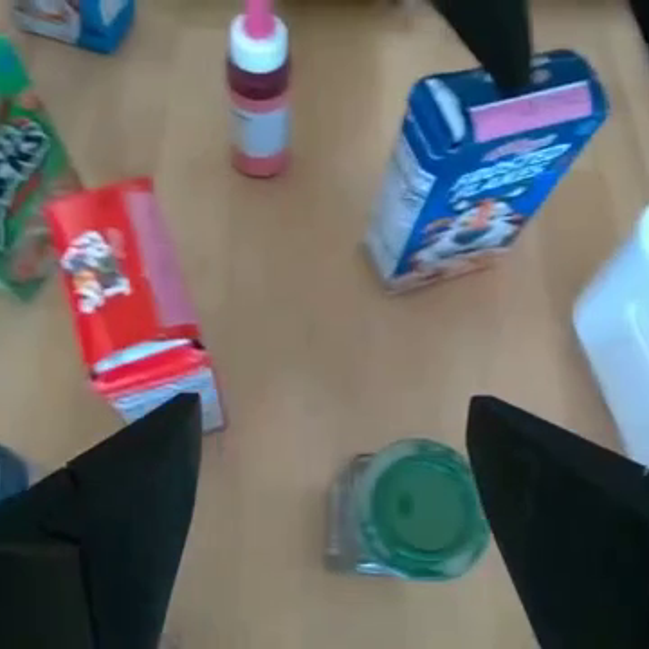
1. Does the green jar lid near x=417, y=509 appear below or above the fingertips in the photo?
In the photo, the green jar lid near x=417, y=509 is below the fingertips.
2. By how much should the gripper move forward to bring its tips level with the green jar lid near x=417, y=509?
5.8 cm forward.
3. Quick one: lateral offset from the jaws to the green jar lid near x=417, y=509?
Should be 3.1 cm right.
